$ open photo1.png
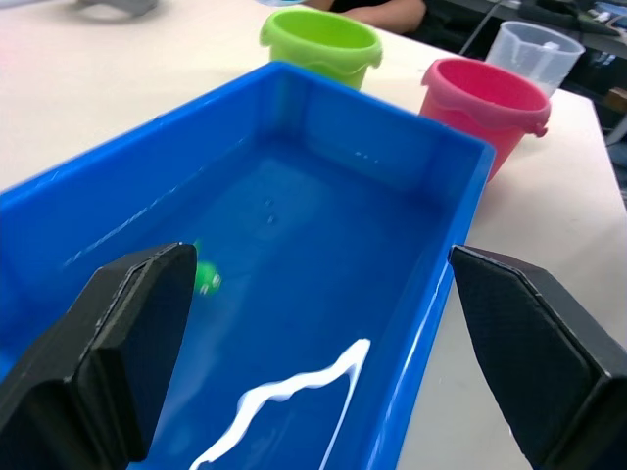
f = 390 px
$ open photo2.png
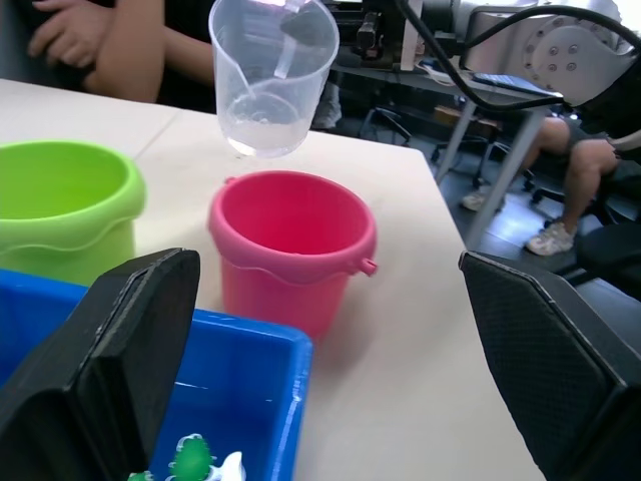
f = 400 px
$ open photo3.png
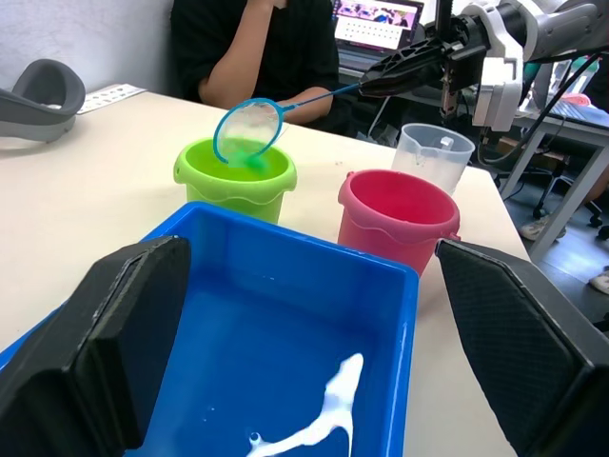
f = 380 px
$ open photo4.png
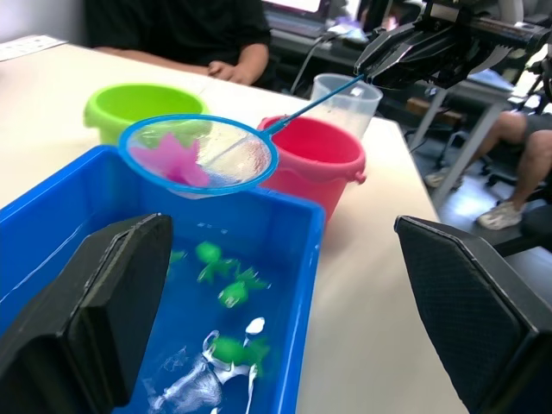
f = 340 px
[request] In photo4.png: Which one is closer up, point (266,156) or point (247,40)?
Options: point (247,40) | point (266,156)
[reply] point (266,156)
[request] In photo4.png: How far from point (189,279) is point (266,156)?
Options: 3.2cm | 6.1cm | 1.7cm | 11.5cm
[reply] 11.5cm
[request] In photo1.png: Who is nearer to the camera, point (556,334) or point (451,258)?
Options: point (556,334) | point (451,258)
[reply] point (556,334)
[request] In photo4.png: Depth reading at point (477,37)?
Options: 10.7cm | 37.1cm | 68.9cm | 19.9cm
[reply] 19.9cm
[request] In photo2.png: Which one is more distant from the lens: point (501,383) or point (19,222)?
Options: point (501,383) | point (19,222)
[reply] point (19,222)
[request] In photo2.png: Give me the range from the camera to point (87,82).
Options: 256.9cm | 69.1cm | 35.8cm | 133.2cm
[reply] 69.1cm
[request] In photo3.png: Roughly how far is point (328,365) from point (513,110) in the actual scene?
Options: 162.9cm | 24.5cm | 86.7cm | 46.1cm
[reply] 24.5cm
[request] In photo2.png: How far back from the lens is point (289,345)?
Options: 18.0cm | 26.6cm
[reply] 18.0cm
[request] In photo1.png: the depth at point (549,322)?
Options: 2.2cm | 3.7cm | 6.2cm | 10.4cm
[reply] 6.2cm
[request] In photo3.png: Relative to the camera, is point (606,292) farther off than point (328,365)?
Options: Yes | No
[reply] Yes
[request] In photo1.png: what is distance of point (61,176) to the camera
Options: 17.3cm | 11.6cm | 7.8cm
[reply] 17.3cm
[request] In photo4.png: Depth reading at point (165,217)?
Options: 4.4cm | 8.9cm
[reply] 8.9cm
